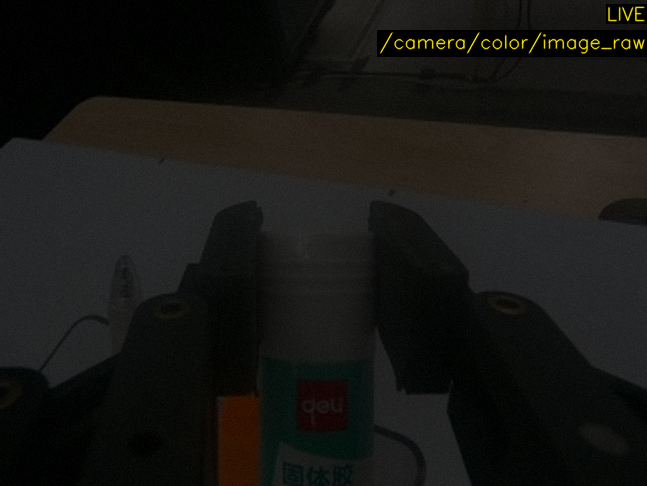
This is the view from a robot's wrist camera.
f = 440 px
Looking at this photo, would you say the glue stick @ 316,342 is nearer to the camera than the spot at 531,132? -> yes
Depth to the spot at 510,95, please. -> 1.426 metres
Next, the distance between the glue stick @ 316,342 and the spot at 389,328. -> 0.015 metres
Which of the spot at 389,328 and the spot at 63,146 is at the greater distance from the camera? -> the spot at 63,146
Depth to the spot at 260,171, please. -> 0.374 metres
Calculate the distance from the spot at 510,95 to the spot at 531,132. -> 1.213 metres
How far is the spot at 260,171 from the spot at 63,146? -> 0.206 metres
